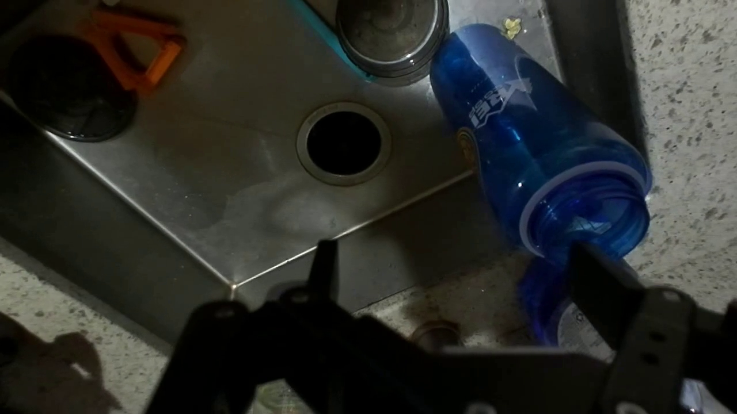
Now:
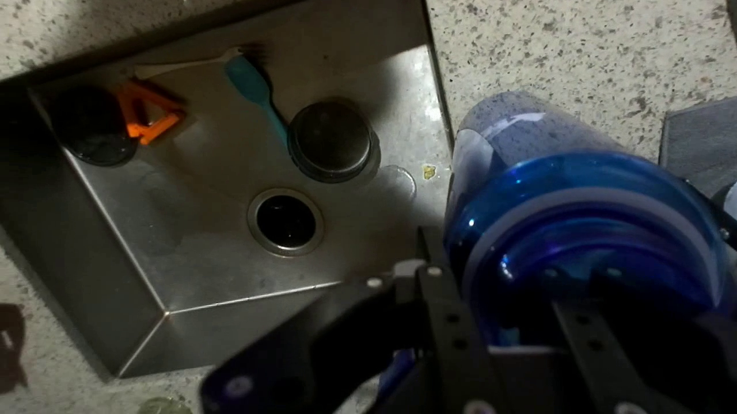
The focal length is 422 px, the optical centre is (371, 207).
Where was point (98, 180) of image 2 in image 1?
[103, 160]
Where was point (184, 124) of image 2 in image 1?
[188, 53]
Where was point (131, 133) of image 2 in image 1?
[125, 85]
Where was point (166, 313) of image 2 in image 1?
[233, 286]
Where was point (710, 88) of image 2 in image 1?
out of view
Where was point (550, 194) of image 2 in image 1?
moved
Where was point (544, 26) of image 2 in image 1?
out of view
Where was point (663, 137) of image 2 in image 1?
out of view
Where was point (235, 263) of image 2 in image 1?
[296, 209]
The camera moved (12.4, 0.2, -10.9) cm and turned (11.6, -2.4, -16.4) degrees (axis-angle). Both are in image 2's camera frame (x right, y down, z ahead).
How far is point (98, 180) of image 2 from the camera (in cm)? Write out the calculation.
Same point in image 1: (103, 160)
Lens distortion: small
With the camera's turn undone = (103, 160) rotated by (-11.6, 2.4, 16.4) degrees = (143, 176)
Parallax in x = 143 - 98 = 45 px
Pixels from centre = 143 - 371 = -228 px
Depth = (focal length * move right - pixels from centre * move ahead) / parallax = (422 * 12.4 - (-228) * (-10.9)) / 45 = (5232.8 - 2485.2) / 45 = 2747.6 / 45 = 61.1 cm
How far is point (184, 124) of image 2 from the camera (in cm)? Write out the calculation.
Same point in image 1: (188, 53)
Lens distortion: small
With the camera's turn undone = (188, 53) rotated by (-11.6, 2.4, 16.4) degrees = (254, 106)
Parallax in x = 254 - 184 = 70 px
Pixels from centre = 254 - 371 = -117 px
Depth = (focal length * move right - pixels from centre * move ahead) / parallax = (422 * 12.4 - (-117) * (-10.9)) / 70 = (5232.8 - 1275.3) / 70 = 3957.5 / 70 = 56.5 cm
